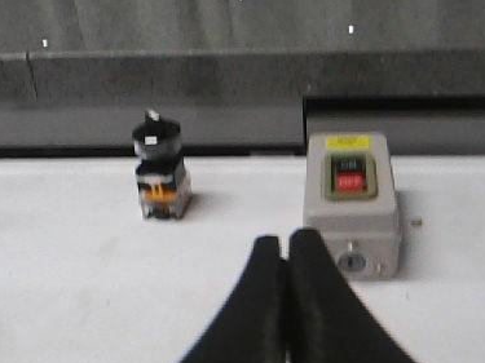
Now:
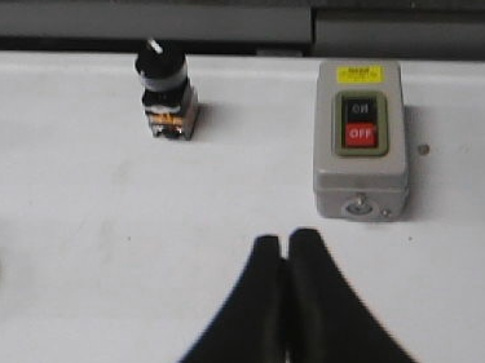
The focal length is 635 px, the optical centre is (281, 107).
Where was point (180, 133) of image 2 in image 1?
[171, 214]
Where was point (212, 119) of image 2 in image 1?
[204, 204]
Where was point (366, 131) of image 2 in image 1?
[355, 178]
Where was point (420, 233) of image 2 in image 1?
[418, 290]
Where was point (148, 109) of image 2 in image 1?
[140, 180]
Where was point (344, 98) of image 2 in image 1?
[333, 158]
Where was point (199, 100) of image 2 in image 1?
[192, 189]
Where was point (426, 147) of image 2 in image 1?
[418, 221]
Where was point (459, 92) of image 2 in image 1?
[450, 177]
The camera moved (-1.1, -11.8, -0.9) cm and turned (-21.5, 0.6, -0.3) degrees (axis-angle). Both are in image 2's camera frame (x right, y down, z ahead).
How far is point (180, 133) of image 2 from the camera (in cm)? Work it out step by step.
In image 1: (171, 214)
Lens distortion: small
Without the rotation = (171, 214) rotated by (21.5, -0.6, 0.3) degrees = (163, -28)
Parallax in y = -28 - 133 = -161 px
Pixels from centre = -28 - 107 = -135 px
Depth = (focal length · move down - pixels from centre · move ahead) / parallax = (635 · (-11.8) - (-135) · (-0.9)) / (-161) = (-7493 - 121.5) / (-161) = -7614.5 / (-161) = 47.3 cm
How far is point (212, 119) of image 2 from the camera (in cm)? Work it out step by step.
In image 1: (204, 204)
Lens distortion: small
Without the rotation = (204, 204) rotated by (21.5, -0.6, 0.3) degrees = (196, -38)
Parallax in y = -38 - 119 = -157 px
Pixels from centre = -38 - 107 = -145 px
Depth = (focal length · move down - pixels from centre · move ahead) / parallax = (635 · (-11.8) - (-145) · (-0.9)) / (-157) = (-7493 - 130.5) / (-157) = -7623.5 / (-157) = 48.6 cm
